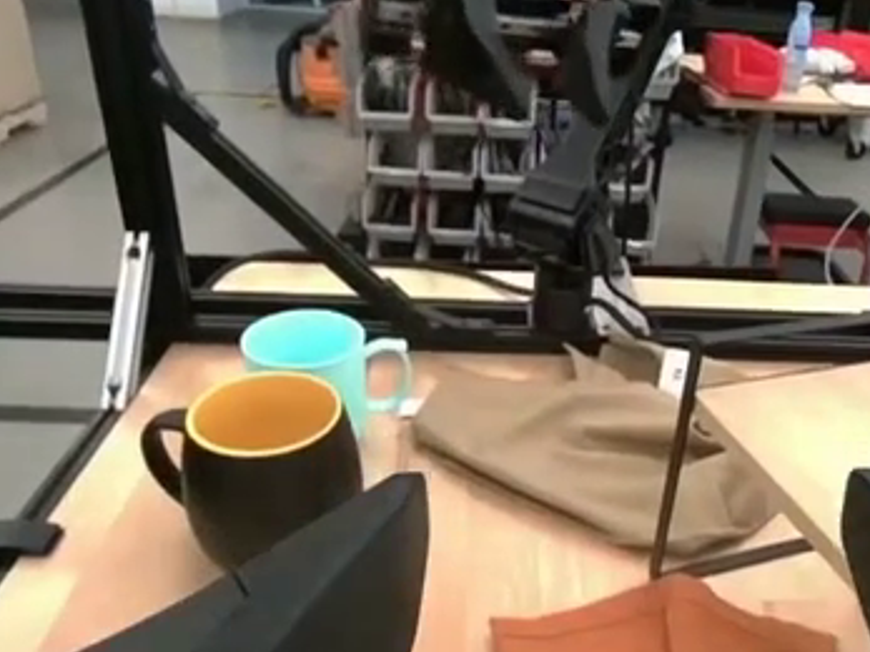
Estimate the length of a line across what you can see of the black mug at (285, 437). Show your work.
Actual size ≈ 10.5 cm
Edge pixels: (182, 500), (343, 403)
Apparent size = √((343 - 182)² + (500 - 403)²) = 188 px
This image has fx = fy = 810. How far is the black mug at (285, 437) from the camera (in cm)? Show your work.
Distance from the camera = focal length × actual size / apparent size = 810 × 10.5 / 188 = 45.2 cm
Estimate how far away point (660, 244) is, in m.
3.026
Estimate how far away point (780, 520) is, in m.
0.584
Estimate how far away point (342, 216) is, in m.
3.154
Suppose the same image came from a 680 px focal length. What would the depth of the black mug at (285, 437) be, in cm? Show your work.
Distance from the camera = focal length × actual size / apparent size = 680 × 10.5 / 188 = 38.0 cm
